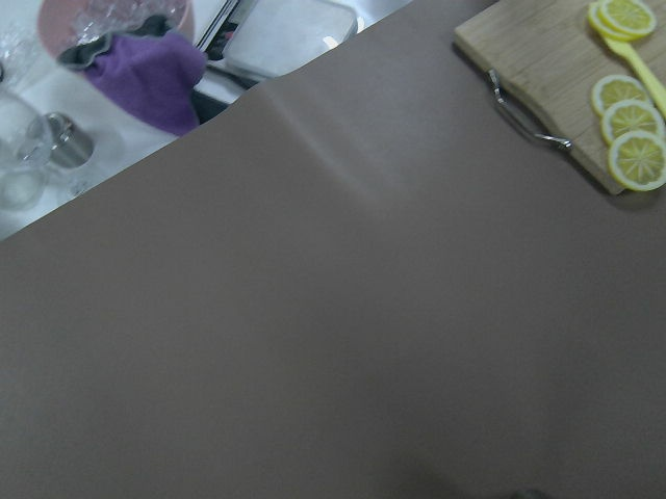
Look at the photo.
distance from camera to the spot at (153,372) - 35.6 centimetres
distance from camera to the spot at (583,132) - 38.3 centimetres
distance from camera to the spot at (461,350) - 34.3 centimetres
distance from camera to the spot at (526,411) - 32.4 centimetres
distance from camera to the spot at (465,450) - 31.8 centimetres
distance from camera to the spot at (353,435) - 32.7 centimetres
